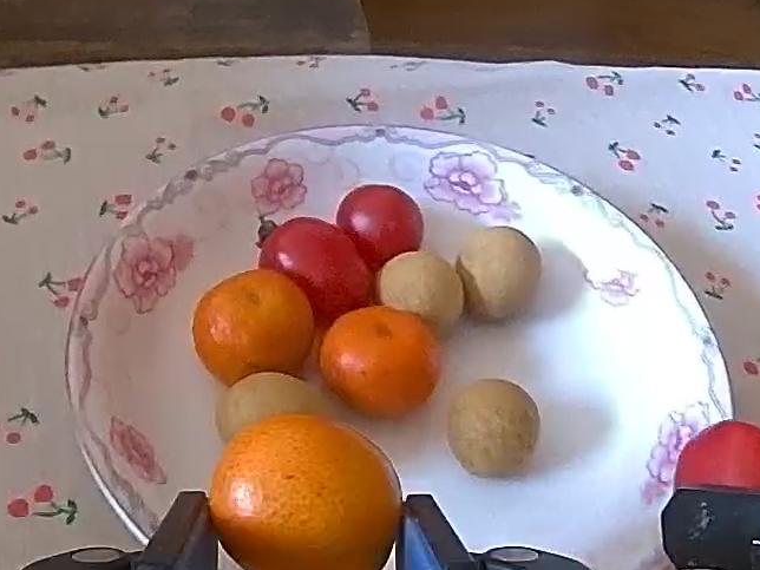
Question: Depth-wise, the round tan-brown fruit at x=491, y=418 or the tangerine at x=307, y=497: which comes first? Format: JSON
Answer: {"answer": "tangerine"}

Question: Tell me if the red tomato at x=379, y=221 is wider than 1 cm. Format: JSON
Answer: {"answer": true}

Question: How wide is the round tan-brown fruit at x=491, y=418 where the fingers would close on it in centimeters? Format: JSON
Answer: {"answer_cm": 2.5}

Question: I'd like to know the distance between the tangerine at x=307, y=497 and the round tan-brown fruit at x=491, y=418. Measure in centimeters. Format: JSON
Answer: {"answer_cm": 10.3}

